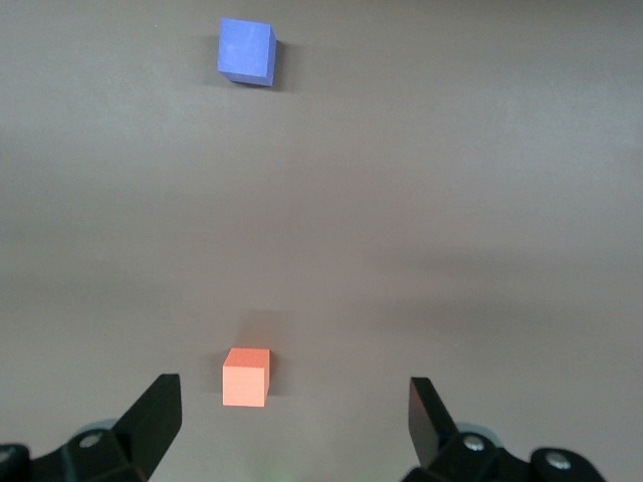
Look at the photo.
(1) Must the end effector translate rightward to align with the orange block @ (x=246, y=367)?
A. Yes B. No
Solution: B
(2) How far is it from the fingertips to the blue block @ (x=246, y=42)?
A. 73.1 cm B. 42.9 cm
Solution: B
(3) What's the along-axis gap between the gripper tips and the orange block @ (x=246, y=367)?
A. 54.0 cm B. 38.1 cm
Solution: B
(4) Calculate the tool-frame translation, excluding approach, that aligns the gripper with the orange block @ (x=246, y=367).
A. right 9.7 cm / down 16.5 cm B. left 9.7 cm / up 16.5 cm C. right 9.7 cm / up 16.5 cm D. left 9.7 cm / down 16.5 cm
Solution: D
